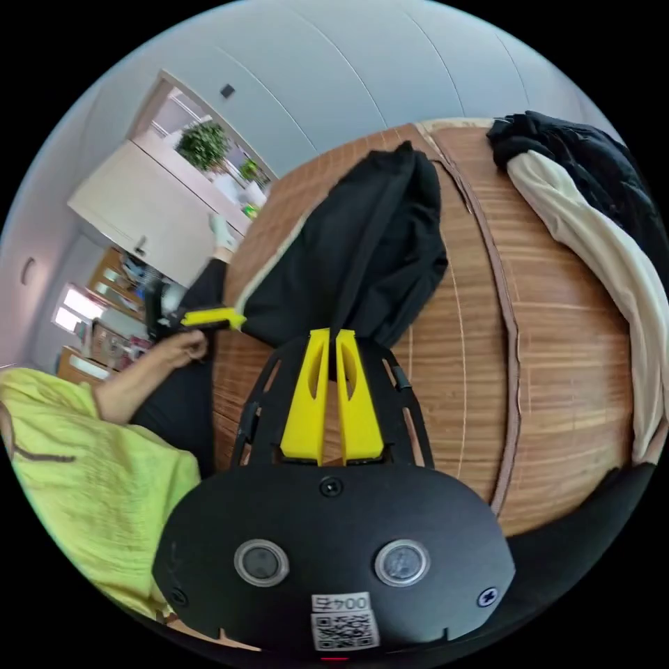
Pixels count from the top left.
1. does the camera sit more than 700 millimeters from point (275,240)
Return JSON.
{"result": false}
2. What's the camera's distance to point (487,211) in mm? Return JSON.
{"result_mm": 238}
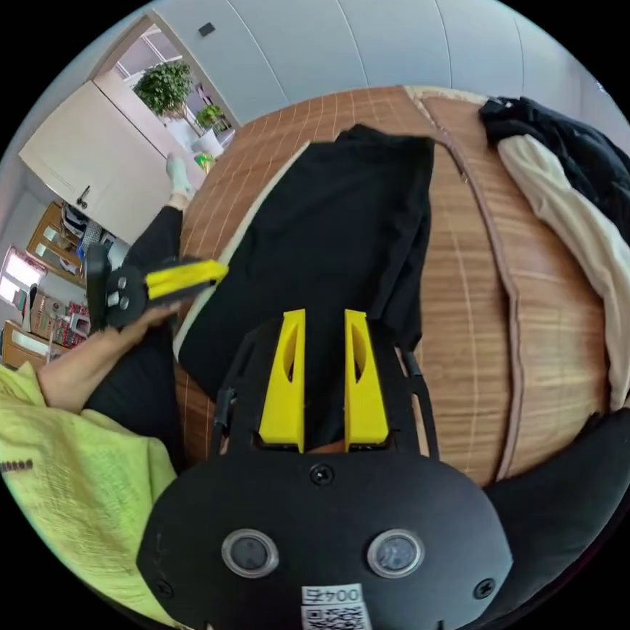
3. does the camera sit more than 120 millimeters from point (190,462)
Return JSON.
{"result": true}
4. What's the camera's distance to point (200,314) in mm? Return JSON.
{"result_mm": 342}
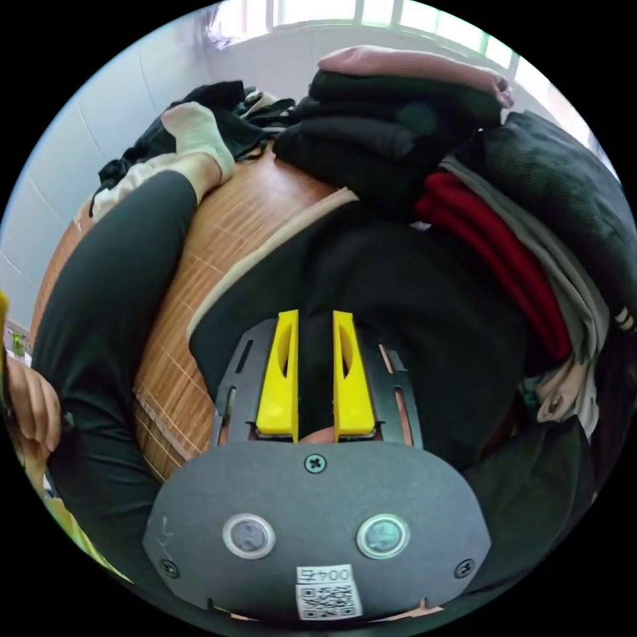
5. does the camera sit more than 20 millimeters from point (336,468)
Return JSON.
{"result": true}
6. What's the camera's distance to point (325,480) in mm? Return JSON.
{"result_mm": 40}
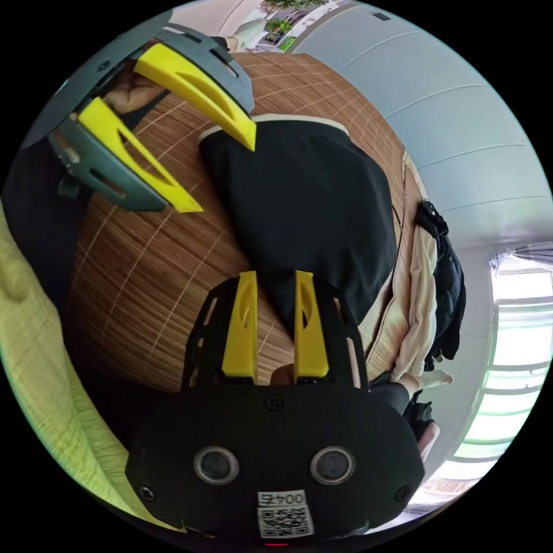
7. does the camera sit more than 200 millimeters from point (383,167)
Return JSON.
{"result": true}
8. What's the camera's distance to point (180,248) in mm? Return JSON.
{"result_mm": 154}
